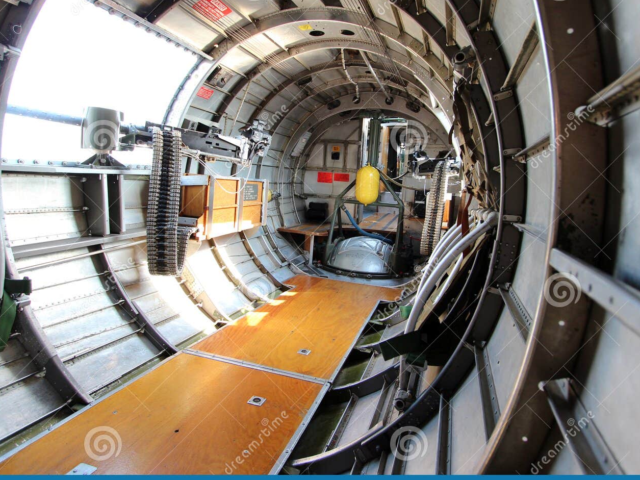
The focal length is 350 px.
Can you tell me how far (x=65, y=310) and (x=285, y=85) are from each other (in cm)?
684

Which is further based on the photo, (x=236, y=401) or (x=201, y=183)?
(x=201, y=183)

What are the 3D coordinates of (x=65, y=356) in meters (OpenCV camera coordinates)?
(-3.14, 1.43, 4.58)

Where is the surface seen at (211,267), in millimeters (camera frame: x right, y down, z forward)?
(-2291, 556, 7663)

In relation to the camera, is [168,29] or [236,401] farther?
[168,29]

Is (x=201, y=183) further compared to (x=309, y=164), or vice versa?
(x=309, y=164)

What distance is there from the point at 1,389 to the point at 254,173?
7243 millimetres

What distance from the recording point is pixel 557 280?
4.76 ft

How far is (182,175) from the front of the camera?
6.65 metres

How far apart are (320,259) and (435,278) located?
7927 mm

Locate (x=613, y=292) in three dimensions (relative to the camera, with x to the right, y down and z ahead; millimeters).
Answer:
(913, 161, 1075)

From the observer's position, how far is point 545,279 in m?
1.45

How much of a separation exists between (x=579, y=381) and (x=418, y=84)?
7919mm

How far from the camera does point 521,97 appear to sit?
2.41 m

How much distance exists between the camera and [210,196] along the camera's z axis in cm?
608

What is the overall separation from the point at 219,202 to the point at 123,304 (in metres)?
2.20

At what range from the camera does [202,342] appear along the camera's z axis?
225 inches

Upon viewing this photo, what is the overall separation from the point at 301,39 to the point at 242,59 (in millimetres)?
1264

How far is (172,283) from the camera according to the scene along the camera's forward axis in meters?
6.70

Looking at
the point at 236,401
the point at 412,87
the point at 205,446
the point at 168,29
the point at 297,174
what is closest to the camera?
the point at 205,446

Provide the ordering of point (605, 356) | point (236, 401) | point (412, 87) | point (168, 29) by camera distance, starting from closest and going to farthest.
point (605, 356), point (236, 401), point (168, 29), point (412, 87)

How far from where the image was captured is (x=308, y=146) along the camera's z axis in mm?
12324

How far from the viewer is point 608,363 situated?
4.23ft
